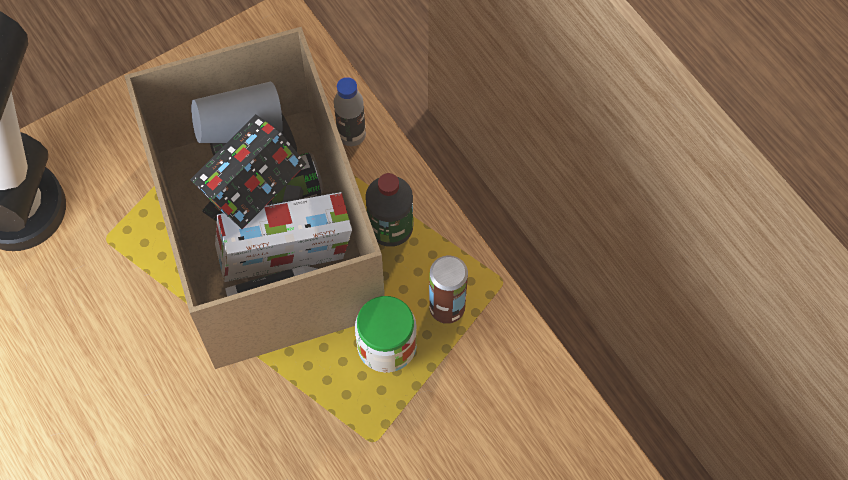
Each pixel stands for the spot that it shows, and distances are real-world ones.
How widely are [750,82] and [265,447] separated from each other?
1.559 metres

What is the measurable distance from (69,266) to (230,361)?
0.298 meters

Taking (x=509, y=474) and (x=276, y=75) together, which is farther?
(x=276, y=75)

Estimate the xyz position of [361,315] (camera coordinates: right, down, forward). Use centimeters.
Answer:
(-8.7, 10.5, 175.2)

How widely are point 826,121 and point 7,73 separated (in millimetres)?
1873

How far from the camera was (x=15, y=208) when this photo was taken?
1789mm

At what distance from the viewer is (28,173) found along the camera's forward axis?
1.814m

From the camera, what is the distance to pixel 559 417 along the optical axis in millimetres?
1792

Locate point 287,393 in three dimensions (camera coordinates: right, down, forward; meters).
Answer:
(-0.196, 0.221, 1.806)

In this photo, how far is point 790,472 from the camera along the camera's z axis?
209.7 cm

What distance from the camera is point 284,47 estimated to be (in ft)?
5.998

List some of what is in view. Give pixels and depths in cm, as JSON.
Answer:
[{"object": "bottle", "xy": [390, 209], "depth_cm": 180.6}, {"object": "box", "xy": [249, 171], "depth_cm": 168.4}]

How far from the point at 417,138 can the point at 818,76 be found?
91.6 centimetres

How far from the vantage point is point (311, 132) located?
6.507ft

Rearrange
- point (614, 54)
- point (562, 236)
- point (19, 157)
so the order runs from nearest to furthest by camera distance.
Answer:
point (19, 157) → point (614, 54) → point (562, 236)

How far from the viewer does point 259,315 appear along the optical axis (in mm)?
1701

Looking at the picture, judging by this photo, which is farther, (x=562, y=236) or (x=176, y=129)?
(x=562, y=236)

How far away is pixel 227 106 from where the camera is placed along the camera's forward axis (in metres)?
1.725
